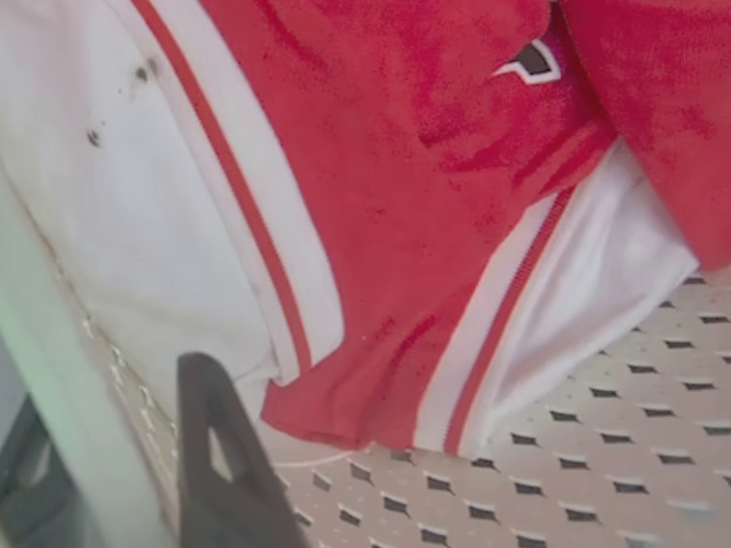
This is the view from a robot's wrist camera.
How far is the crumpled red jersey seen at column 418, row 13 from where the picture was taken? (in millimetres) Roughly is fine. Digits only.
201

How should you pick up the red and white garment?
Pinch a fold and lift gently

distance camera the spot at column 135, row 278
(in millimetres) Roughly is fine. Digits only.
201

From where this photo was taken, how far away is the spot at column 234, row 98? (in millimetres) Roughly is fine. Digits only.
203

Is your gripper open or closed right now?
Open

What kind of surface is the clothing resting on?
It is resting on a light-coloured surface with a pattern of small holes.

